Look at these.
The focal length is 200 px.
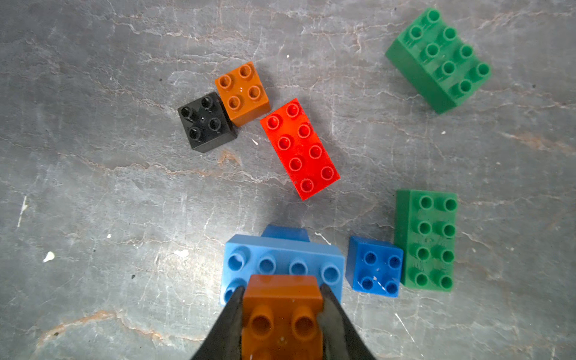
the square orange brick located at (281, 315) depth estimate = 3.1 inches
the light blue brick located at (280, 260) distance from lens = 4.1 inches
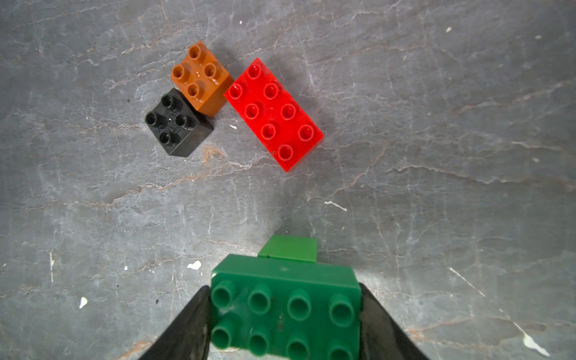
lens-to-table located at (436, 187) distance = 5.0 inches
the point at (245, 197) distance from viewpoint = 5.9 inches
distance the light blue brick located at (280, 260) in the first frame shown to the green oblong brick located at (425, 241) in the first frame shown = 4.2 inches
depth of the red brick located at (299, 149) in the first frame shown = 5.7 inches
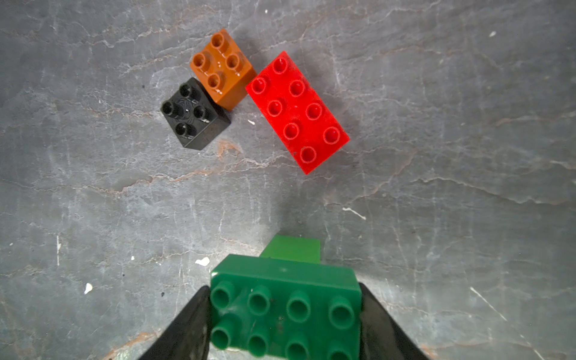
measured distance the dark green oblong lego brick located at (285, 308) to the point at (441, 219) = 4.2 inches
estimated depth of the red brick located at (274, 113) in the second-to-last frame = 5.0 inches
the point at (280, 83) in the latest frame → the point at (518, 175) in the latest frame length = 5.7 inches
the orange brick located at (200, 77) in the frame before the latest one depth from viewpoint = 5.3 inches
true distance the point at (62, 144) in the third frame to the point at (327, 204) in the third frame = 9.3 inches
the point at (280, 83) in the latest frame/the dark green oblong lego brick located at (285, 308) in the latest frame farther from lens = the point at (280, 83) in the latest frame
